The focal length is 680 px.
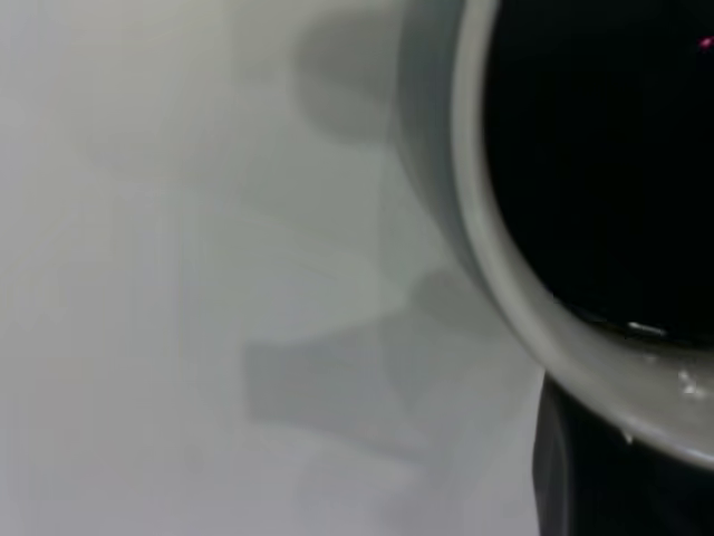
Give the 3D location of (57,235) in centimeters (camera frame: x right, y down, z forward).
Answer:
(-8.3, -1.1, 18.7)

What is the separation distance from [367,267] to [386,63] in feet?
0.171

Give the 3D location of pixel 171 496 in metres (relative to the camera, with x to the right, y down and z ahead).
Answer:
(-0.059, 0.067, 0.210)

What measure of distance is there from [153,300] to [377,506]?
8.9cm

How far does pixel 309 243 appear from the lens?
18.1 cm

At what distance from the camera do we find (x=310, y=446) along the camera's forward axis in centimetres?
20.1

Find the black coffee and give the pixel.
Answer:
[602, 156]

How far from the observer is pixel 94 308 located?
19.3 cm

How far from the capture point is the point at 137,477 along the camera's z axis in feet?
0.686

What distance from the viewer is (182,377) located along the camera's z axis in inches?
7.75

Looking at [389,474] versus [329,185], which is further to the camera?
[389,474]

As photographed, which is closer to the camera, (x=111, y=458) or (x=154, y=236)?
(x=154, y=236)

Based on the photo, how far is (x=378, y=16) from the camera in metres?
0.162

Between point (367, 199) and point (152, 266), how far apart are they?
6.2cm

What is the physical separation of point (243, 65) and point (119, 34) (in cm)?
3.1

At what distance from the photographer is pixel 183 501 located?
21.0 centimetres

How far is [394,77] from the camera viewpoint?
6.55 inches

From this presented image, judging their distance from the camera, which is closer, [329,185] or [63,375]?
[329,185]
